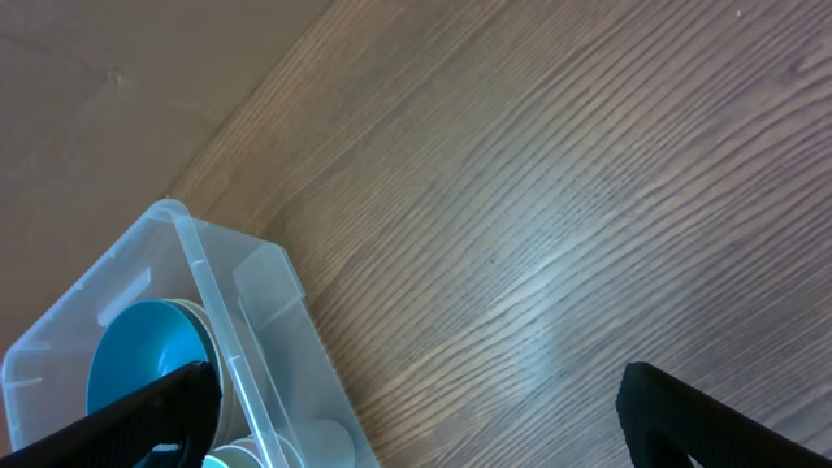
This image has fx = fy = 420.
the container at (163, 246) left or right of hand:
Left
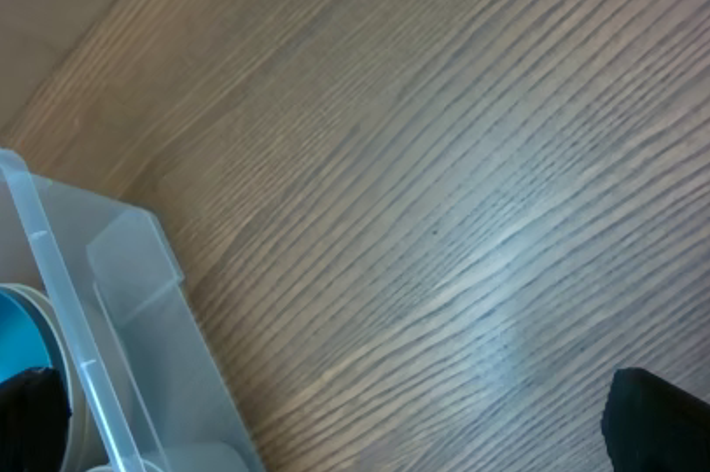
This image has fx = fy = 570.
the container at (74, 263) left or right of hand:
Left
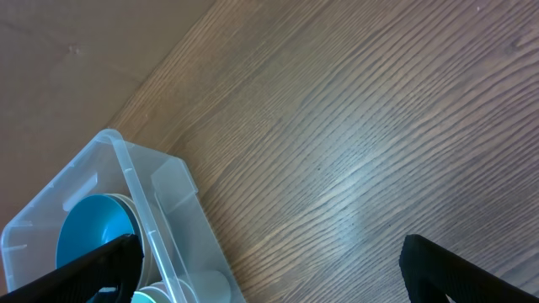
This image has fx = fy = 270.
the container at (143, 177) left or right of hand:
Left
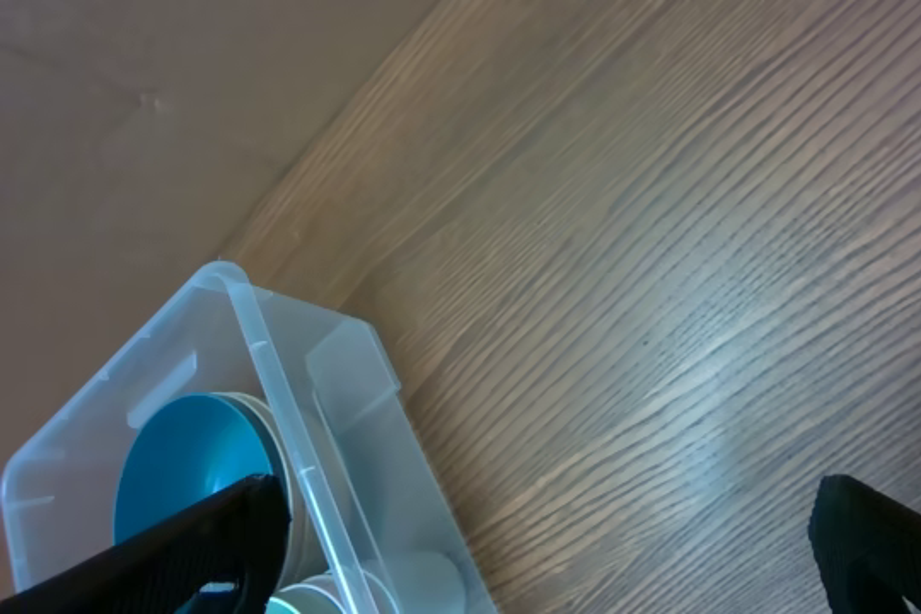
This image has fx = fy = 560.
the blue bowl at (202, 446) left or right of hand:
Left
